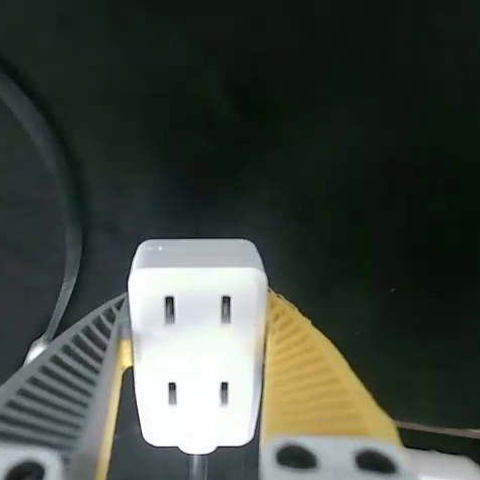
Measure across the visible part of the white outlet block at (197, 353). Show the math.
Actual size ≈ 6.1 cm
Edges: (197, 239), (197, 453)
Apparent size = 453 - 239 = 214 px
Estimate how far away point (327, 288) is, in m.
0.179
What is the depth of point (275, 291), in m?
0.180
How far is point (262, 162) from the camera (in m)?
0.164
